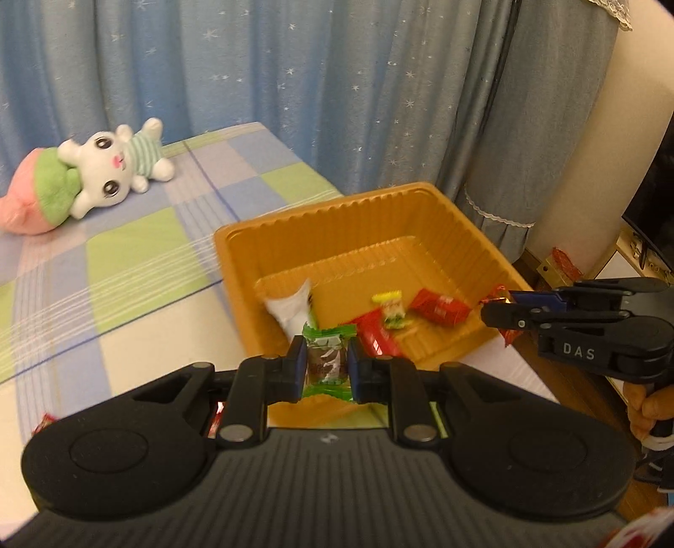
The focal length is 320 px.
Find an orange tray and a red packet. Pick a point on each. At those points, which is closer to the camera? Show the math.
Orange tray: pixel (405, 238), depth ≈ 40.2 cm
Red packet: pixel (438, 309), depth ≈ 30.3 cm
Comparison: 30.3 < 40.2
Closer to the camera: red packet
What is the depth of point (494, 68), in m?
0.847
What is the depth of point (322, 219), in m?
0.340
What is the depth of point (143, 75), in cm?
50.5
